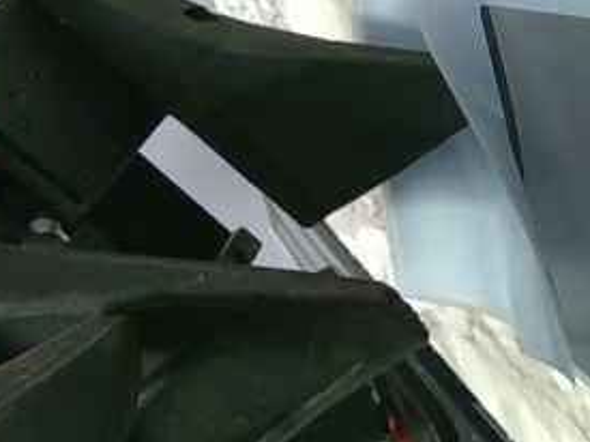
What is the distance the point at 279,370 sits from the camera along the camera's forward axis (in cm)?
15.1

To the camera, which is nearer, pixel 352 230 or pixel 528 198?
pixel 528 198

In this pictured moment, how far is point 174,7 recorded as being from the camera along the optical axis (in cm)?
22.6

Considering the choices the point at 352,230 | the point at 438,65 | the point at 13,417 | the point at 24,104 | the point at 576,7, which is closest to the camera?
the point at 13,417

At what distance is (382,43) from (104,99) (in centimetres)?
7.4

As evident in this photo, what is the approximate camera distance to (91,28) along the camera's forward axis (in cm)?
22.9

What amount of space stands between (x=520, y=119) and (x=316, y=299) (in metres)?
0.058

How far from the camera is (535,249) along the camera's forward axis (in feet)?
0.580

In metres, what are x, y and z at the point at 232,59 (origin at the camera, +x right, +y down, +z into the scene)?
(-0.015, -0.041, 0.216)

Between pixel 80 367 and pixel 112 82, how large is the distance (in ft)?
0.411

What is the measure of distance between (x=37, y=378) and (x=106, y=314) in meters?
0.030

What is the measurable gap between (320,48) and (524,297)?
7.8 centimetres

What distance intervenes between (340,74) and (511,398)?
13.7 cm

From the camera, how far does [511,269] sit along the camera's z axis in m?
0.193

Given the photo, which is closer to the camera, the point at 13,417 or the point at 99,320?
the point at 13,417

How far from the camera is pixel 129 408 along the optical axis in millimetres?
143

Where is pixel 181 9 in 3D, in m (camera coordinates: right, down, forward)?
(-0.029, -0.055, 0.226)

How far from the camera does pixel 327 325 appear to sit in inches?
5.68

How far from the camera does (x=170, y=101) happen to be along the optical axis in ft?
0.766

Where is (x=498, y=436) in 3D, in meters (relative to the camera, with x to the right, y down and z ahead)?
(0.086, 0.091, 0.347)

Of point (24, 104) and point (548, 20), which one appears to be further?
point (24, 104)

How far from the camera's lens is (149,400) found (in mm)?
162

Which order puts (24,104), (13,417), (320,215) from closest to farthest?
(13,417) < (24,104) < (320,215)
